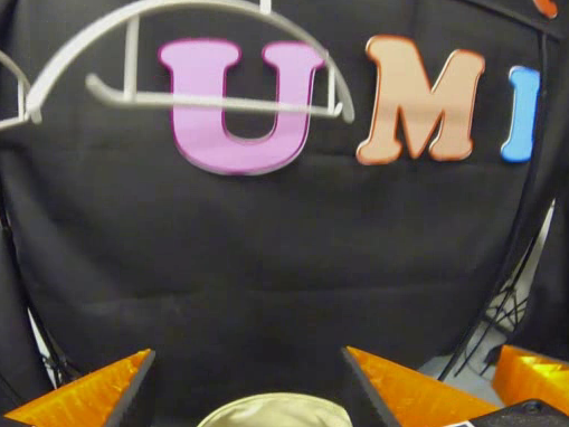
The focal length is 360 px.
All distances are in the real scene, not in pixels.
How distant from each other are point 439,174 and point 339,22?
433 millimetres

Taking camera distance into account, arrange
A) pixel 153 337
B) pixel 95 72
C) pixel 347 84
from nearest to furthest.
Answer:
pixel 95 72 < pixel 347 84 < pixel 153 337

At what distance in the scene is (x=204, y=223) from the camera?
26.37 inches

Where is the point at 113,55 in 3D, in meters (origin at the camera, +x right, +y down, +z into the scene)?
(-0.298, -0.321, 0.526)

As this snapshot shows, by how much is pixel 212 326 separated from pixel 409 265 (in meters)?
0.490

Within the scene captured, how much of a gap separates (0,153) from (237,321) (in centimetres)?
63.6

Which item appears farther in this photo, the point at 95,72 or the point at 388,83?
the point at 388,83

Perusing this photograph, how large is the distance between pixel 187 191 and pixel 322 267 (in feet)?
1.134

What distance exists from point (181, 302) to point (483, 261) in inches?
30.23

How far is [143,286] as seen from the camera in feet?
2.266

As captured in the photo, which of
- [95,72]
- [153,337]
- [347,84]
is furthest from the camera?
[153,337]

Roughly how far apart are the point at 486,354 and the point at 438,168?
41.40 inches

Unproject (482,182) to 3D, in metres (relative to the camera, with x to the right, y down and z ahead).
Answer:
(0.498, -0.080, 0.795)

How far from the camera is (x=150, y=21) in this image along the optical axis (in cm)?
52.3

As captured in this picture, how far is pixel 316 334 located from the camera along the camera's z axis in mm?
841

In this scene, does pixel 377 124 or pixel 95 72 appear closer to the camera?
pixel 95 72

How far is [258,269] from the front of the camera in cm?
73.8

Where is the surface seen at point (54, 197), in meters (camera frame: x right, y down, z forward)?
(-0.431, -0.031, 0.572)

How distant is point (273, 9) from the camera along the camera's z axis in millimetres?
553

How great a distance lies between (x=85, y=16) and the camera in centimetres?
48.5

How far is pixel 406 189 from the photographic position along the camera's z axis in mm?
752

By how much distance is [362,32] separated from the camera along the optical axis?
0.595 m

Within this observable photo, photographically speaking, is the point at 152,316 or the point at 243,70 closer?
the point at 243,70
